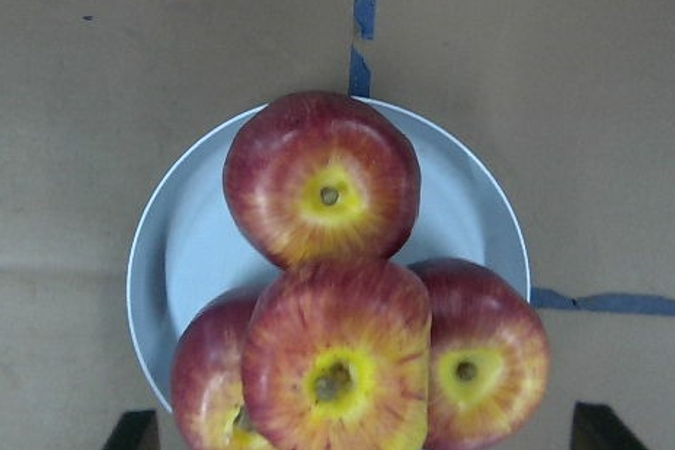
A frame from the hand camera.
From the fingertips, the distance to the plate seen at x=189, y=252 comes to 175 millimetres.
